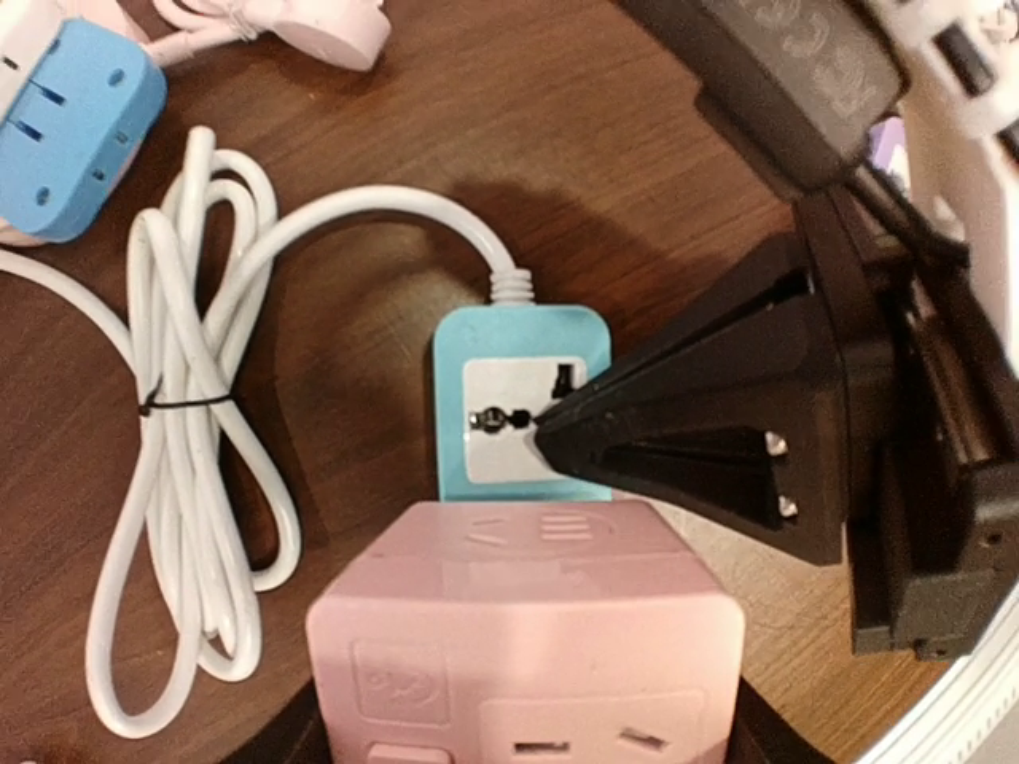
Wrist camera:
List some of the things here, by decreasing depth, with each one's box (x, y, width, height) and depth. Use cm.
1. blue plug adapter: [433, 306, 178, 195], 14.2 cm
2. white coiled cable: [0, 127, 533, 612], 13.4 cm

